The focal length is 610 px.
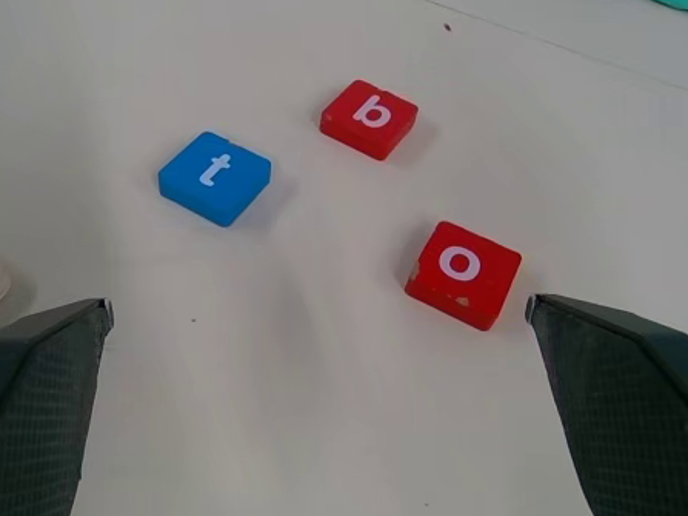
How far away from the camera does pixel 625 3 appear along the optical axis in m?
0.365

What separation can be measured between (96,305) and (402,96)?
0.215 m

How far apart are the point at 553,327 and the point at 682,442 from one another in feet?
0.108

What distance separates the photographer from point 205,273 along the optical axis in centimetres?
20.8

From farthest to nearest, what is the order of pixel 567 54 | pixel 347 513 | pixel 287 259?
1. pixel 567 54
2. pixel 287 259
3. pixel 347 513

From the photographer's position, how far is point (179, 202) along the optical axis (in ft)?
0.736

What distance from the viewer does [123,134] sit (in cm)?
24.5

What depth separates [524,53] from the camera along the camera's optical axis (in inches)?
12.48

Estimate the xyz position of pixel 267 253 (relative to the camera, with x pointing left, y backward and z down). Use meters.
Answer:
(0.028, -0.217, -0.002)

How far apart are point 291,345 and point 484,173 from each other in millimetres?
116

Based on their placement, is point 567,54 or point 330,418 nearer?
point 330,418

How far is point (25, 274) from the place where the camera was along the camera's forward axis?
19.5 centimetres

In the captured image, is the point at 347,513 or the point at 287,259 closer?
the point at 347,513

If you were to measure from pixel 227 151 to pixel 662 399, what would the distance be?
0.188 m

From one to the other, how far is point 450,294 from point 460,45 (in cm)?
16.4

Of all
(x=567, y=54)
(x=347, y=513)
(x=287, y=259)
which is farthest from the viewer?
(x=567, y=54)

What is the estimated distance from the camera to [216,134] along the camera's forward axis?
0.779ft

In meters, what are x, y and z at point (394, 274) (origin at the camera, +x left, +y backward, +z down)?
(-0.018, -0.219, 0.006)

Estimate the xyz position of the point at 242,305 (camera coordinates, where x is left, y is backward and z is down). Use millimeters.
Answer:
(34, -202, 16)

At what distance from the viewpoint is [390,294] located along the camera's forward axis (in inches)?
8.40

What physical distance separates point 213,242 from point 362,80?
0.390 feet

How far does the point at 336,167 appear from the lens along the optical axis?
25.0 centimetres
